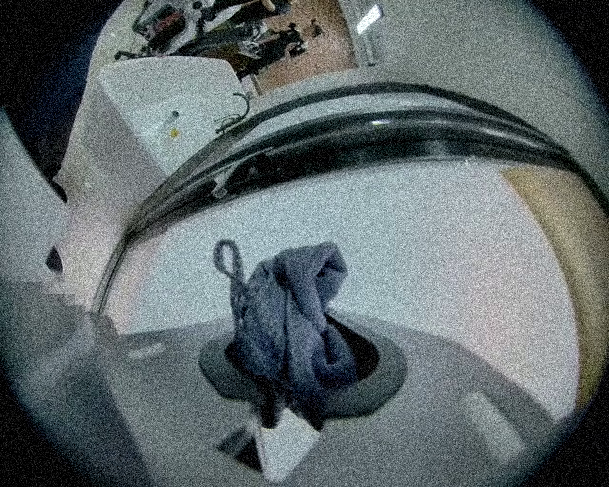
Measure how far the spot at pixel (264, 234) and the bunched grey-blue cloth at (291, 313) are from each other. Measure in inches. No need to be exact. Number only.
5

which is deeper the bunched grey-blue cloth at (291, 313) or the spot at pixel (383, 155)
spot at pixel (383, 155)

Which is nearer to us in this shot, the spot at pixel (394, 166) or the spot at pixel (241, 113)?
spot at pixel (394, 166)

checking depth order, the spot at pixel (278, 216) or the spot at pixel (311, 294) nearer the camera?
spot at pixel (311, 294)

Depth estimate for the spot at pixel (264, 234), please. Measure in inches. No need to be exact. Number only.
8

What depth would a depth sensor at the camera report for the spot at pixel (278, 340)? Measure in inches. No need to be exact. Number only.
3

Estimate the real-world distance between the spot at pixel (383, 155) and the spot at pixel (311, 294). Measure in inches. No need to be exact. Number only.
10

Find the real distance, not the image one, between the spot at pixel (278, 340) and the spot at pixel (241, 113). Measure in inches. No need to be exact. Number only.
69

